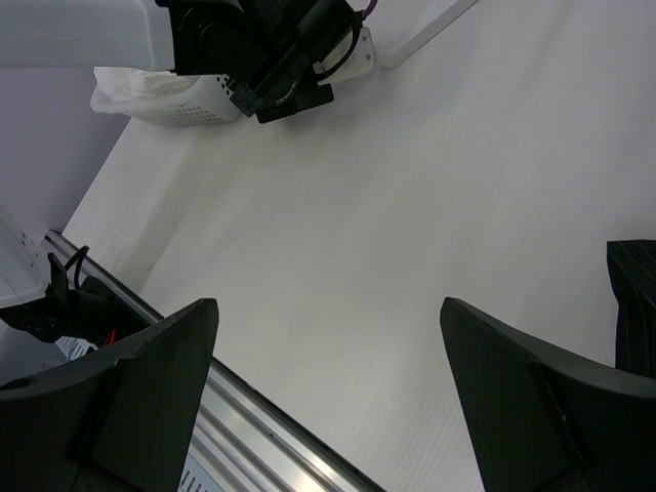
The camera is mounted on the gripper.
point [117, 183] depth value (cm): 71.2
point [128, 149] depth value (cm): 73.6
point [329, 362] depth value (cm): 40.9
